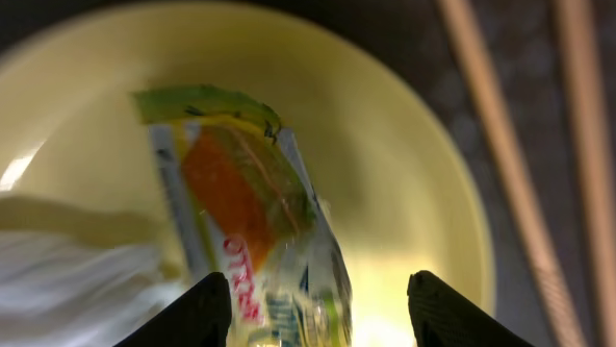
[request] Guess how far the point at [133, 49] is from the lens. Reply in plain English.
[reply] About 10.8 centimeters from the camera.
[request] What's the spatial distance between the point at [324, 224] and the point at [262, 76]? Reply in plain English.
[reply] Around 5.3 centimeters.
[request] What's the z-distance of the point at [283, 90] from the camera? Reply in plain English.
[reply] Roughly 11.1 centimeters from the viewpoint.
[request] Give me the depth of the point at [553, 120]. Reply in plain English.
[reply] 11.6 centimeters or so.
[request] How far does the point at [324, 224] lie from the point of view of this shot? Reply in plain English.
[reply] It's 11.2 centimeters away.
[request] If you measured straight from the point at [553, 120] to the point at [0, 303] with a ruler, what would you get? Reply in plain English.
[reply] Just about 18.4 centimeters.
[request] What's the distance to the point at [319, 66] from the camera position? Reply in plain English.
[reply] Close to 10.7 centimeters.
